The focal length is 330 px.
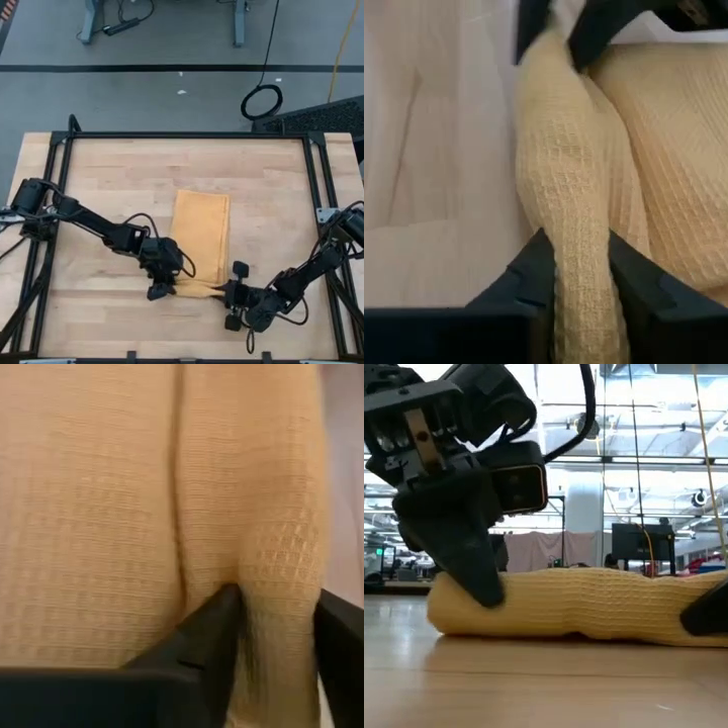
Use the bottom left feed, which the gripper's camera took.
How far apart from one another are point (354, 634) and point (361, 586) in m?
0.104

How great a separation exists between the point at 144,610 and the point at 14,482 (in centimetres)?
5.1

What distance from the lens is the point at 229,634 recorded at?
82 mm

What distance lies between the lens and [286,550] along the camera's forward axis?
0.290 ft

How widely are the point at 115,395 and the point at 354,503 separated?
0.415 ft

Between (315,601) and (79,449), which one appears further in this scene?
(79,449)

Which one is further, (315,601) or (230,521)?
(230,521)

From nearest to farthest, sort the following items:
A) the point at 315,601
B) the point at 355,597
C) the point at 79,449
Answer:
1. the point at 315,601
2. the point at 79,449
3. the point at 355,597

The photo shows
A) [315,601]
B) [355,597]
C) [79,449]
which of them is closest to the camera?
[315,601]

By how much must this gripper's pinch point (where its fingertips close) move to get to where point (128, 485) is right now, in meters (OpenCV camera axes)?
(-0.047, -0.040, 0.006)

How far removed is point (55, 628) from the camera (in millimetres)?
96

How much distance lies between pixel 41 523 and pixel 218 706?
68 millimetres

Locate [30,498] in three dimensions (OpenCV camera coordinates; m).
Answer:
(-0.041, -0.013, 0.100)

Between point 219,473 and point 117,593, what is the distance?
0.052m

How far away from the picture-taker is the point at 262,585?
89 mm

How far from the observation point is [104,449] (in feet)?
0.363

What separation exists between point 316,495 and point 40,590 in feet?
0.268

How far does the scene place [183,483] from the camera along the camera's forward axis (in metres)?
0.116

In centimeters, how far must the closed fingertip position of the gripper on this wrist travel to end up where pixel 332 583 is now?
5.7

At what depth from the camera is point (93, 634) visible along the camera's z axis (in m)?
0.099

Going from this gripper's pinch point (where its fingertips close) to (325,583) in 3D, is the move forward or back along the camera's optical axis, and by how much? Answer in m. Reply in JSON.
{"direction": "forward", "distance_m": 0.037}

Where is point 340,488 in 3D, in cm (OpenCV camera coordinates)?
(8.2, -3.0, 16.0)

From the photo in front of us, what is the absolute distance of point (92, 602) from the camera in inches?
3.97

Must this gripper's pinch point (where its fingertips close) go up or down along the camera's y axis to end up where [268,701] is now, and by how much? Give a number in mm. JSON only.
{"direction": "down", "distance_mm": 25}

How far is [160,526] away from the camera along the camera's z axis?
11.3 cm

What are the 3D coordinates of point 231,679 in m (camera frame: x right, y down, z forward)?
(0.014, 0.038, 0.091)
